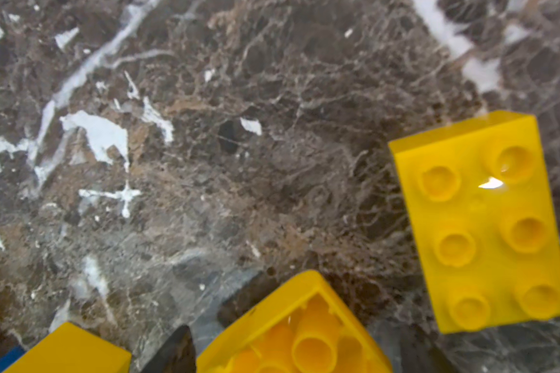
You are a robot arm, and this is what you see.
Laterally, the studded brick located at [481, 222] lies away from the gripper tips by 1.8 inches right.
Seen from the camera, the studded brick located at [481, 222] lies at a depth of 3.2 inches.
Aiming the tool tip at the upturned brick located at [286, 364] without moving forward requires 0.1 inches left and 0.3 inches down.
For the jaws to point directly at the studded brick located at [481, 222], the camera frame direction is up.
